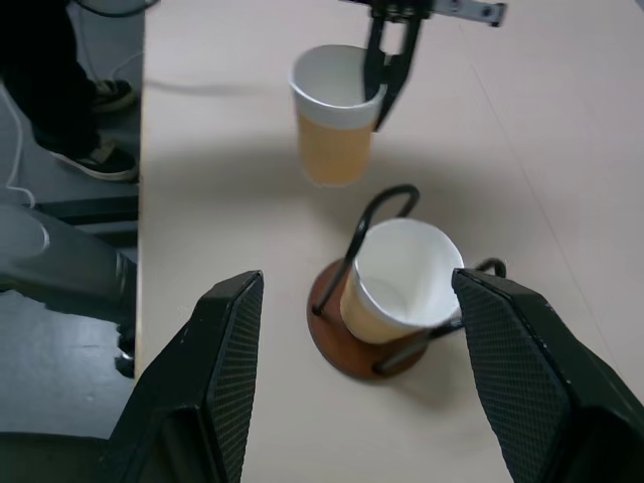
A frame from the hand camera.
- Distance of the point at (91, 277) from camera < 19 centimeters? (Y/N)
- N
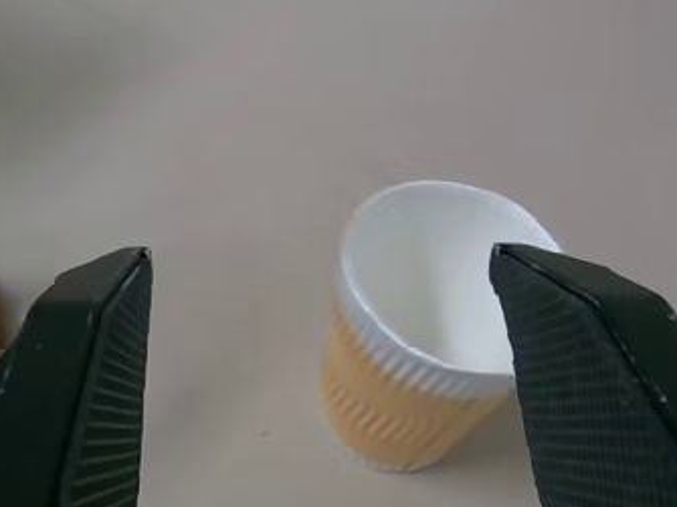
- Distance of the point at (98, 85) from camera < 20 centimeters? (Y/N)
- N
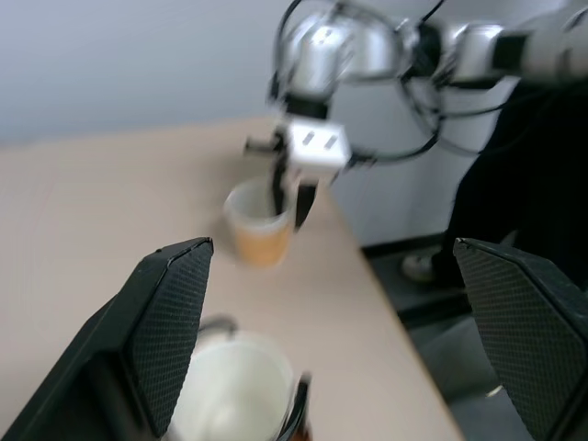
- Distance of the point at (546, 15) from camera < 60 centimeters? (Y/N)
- Y
